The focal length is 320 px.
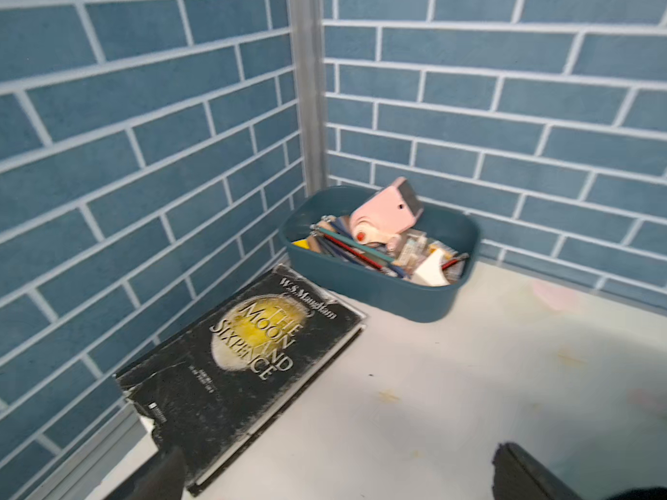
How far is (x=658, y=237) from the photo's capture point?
0.37m

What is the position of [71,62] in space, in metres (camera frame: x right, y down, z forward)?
(-0.195, -0.131, 0.252)

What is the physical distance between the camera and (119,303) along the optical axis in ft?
1.07

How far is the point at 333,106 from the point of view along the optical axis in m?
0.51

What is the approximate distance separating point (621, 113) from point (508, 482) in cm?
40.8

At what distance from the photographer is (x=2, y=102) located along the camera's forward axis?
0.735ft

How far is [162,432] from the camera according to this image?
27.2 centimetres

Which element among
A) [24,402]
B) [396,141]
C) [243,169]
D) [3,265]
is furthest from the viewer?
[396,141]

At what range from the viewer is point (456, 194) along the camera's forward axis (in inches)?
18.66

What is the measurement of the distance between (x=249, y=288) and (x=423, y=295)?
0.696 feet

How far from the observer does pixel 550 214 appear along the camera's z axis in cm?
42.3

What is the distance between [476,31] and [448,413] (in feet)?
1.26

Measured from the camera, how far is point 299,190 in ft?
1.82

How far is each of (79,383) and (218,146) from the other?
0.882 feet

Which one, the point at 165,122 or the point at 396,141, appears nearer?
the point at 165,122

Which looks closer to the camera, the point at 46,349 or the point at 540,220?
the point at 46,349

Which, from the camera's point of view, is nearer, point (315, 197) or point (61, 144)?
point (61, 144)

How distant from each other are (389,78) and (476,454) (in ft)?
1.38

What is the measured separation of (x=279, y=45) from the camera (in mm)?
437

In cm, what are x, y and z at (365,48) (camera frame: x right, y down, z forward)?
(4.3, -24.9, 44.3)

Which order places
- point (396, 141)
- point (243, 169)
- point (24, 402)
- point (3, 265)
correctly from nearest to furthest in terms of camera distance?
1. point (3, 265)
2. point (24, 402)
3. point (243, 169)
4. point (396, 141)

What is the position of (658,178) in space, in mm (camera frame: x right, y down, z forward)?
(351, -72, 348)

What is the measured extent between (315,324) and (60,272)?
232 millimetres
